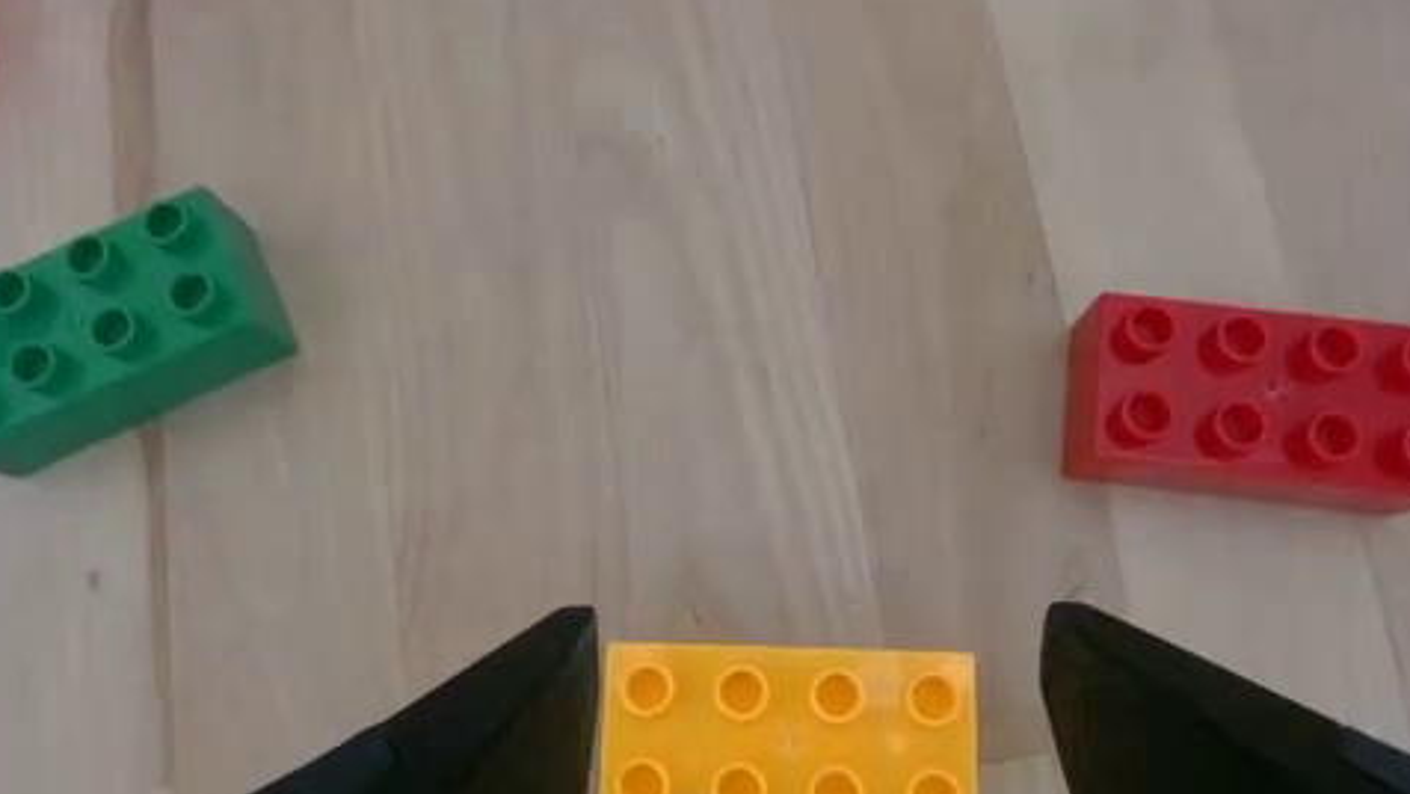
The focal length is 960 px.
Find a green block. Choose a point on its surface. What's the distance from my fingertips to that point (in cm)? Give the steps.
Where the fingertips would meet: at (812, 644), depth ≈ 10.9 cm
Green block: at (137, 315), depth ≈ 17.7 cm
Forward = object depth - fingertip depth = 17.7 - 10.9 = 6.8 cm
Right of the fingertips ≈ -11.9 cm
Down from the fingertips ≈ -4.9 cm
Distance = sqrt(forward^2 + right^2 + down^2) = sqrt(6.8^2 + (-11.9)^2 + (-4.9)^2) = 14.6 cm
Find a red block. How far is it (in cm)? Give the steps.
Position in the image: (1242, 401)
Edges: (1255, 496), (1275, 313)
Apparent span = sqrt((1275 - 1255)^2 + (496 - 313)^2) = 184 px
True span ≈ 3.3 cm
Depth = focal length * true span / apparent span = 960 * 3.3 / 184 = 17.2 cm
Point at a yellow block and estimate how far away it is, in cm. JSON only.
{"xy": [768, 742], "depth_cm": 15.8}
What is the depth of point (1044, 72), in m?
0.203
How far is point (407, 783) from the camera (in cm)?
6.5
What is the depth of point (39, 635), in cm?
18.8
